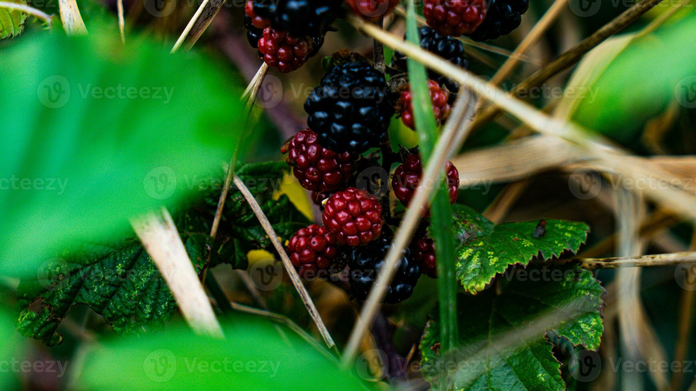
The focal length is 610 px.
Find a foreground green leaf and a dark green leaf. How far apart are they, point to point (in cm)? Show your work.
Foreground green leaf: pixel (507, 244), depth ≈ 15.0 cm
Dark green leaf: pixel (102, 288), depth ≈ 14.9 cm
Gap across the image ≈ 10.1 cm
Depth gap = 15.0 - 14.9 = 0.1 cm
Total distance = sqrt(gap across the image^2 + depth gap^2) = sqrt(10.1^2 + 0.1^2) = 10.1 cm
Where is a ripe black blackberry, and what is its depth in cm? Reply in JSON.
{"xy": [350, 108], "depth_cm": 12.5}
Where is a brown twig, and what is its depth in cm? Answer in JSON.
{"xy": [285, 260], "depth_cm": 15.7}
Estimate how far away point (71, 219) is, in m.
0.091
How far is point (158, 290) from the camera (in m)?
0.150
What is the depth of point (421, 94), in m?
0.118
